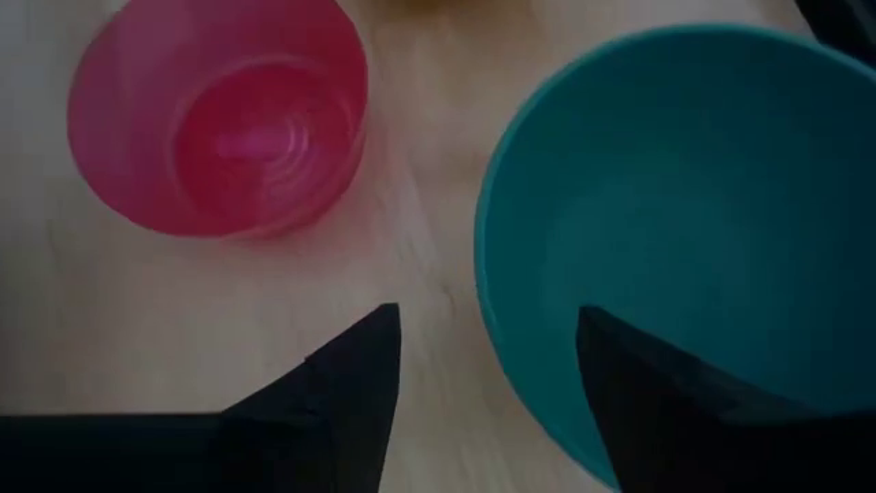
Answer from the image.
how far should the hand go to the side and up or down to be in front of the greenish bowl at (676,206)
8 centimeters right / 1 centimeter up.
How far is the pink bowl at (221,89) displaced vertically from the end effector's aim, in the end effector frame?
5 centimeters up.
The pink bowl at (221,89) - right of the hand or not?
No.
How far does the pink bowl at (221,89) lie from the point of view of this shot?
22 centimeters.
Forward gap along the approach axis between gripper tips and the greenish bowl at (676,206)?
8 centimeters.
